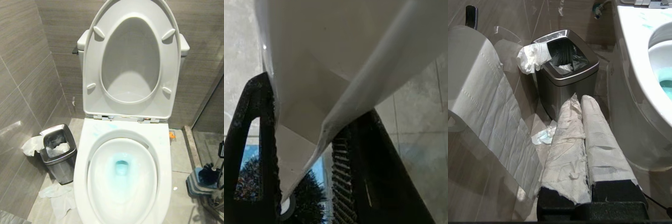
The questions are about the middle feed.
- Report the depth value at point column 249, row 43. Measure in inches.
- It's about 23.8 inches away.
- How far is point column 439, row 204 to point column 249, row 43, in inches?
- Just about 15.1 inches.
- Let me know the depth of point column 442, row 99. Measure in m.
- The camera is 0.674 meters from point column 442, row 99.
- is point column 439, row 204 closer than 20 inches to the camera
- No
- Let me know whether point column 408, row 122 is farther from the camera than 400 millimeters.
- Yes
